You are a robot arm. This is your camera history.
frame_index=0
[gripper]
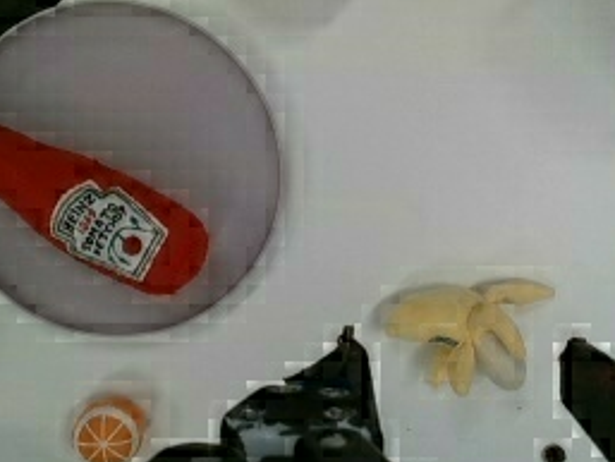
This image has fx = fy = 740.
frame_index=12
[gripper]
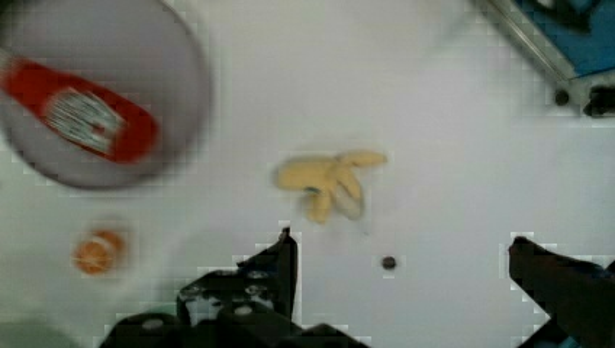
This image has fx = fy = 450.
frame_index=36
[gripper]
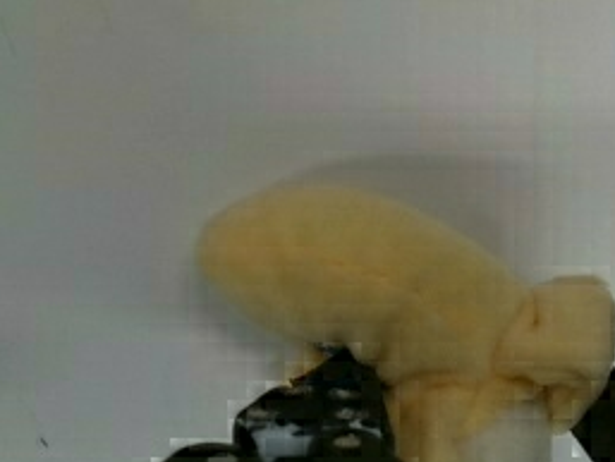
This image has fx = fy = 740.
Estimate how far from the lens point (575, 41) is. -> 17.1 cm
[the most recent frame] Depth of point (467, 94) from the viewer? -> 17.5 cm
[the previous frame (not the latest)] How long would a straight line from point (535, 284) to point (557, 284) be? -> 1.4 cm
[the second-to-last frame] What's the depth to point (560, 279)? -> 13.5 cm
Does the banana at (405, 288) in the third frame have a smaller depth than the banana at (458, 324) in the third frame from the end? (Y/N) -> Y
